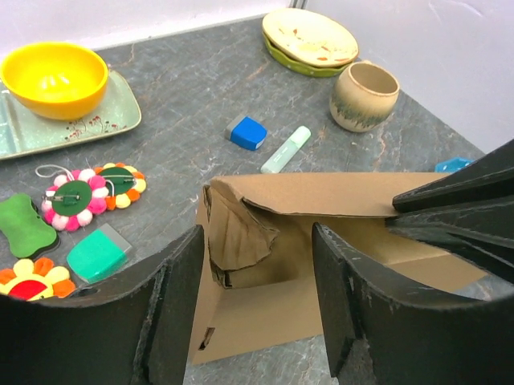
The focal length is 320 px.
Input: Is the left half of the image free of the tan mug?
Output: Yes.
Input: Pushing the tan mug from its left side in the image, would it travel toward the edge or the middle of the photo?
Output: The edge.
